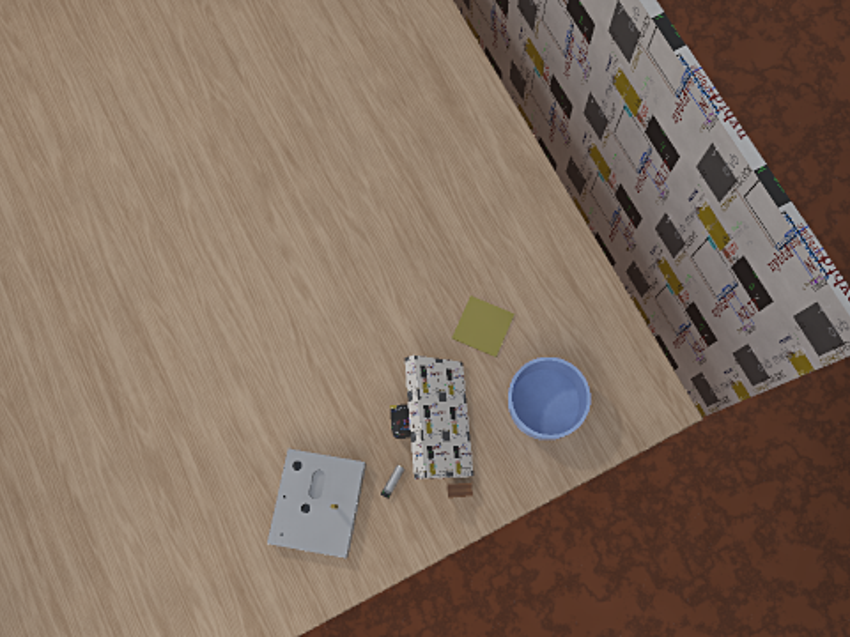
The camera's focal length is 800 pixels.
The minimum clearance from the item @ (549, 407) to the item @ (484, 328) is 4.6 centimeters.
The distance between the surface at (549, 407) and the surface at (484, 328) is 15.8 centimeters.
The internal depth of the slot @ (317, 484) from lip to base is 0.9 centimeters.
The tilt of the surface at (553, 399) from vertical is 90°.
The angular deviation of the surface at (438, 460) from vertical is 40°.
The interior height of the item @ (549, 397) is 5.9 centimeters.
